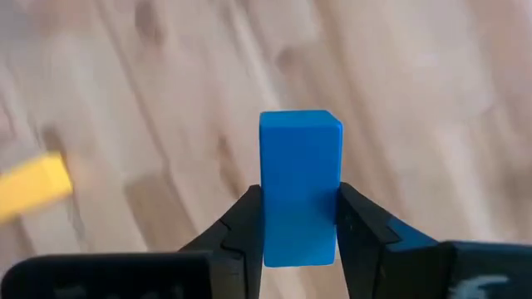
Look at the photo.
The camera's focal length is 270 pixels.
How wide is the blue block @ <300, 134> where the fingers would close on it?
2.6 cm

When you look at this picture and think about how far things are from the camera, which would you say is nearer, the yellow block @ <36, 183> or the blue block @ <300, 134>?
the blue block

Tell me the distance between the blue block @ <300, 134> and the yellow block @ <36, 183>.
20.6 cm

